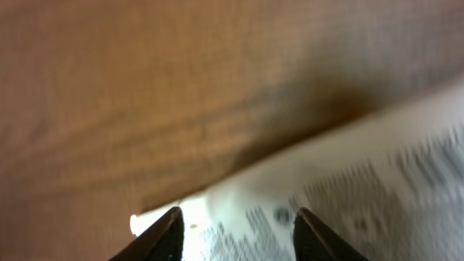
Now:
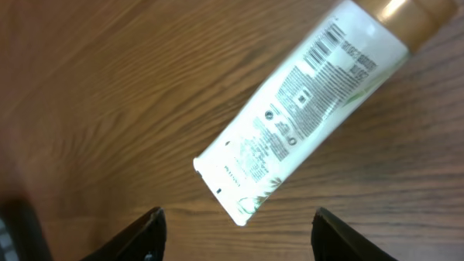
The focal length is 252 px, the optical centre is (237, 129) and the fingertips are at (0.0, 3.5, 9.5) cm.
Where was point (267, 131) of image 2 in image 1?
[273, 240]
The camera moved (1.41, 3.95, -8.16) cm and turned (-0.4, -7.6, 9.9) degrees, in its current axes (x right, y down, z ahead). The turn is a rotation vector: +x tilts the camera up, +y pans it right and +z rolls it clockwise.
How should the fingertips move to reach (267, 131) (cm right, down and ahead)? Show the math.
In image 1: (273, 240)
Lens distortion: small
With the camera's turn undone = (273, 240) rotated by (0.4, 7.6, -9.9) degrees = (327, 231)
Disparity in y = 231 - 131 = 100 px
Pixels from centre = 231 - 129 = 102 px
Depth = (focal length * move down - pixels from centre * move ahead) / disparity = (252 * 3.95 - 102 * (-8.16)) / 100 = (995.4 - (-832.32)) / 100 = 1827.72 / 100 = 18.3 cm
Right of the camera = (x - centre x) * depth / focal length = (267 - 237) * 18.3 / 252 = 2.2 cm
Down from the camera = (y - centre y) * depth / focal length = (131 - 129) * 18.3 / 252 = 0.1 cm
Offset = (right, down, depth) - fingertips = (2.2, 0.1, 18.3) - (0.0, 3.5, 9.5) = (2.2, -3.4, 8.8) cm
Would closing now pinch that exact spot? no
